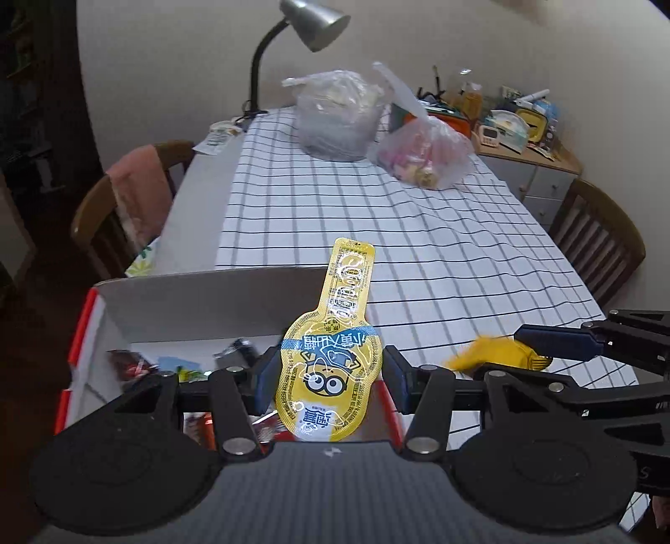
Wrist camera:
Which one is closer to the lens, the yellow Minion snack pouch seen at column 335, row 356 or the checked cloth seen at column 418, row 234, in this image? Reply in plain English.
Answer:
the yellow Minion snack pouch
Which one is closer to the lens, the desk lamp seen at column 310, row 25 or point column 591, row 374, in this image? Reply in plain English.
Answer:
point column 591, row 374
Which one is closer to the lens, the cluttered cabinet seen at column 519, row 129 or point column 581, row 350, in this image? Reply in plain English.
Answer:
point column 581, row 350
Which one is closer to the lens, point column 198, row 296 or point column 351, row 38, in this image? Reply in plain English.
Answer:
point column 198, row 296
